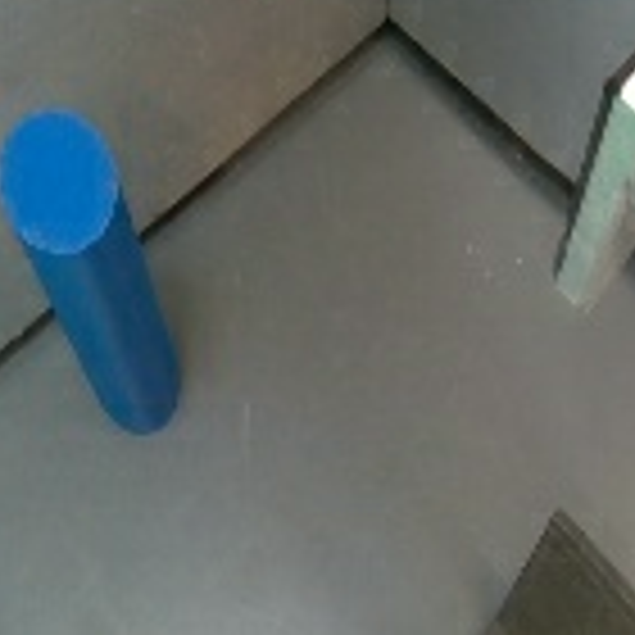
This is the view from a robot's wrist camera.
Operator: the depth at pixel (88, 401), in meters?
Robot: 0.322 m
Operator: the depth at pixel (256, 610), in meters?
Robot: 0.282 m
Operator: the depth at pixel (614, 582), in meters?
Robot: 0.240 m
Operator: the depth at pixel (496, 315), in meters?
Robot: 0.327 m
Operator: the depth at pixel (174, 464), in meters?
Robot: 0.308 m
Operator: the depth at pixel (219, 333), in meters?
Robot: 0.332 m
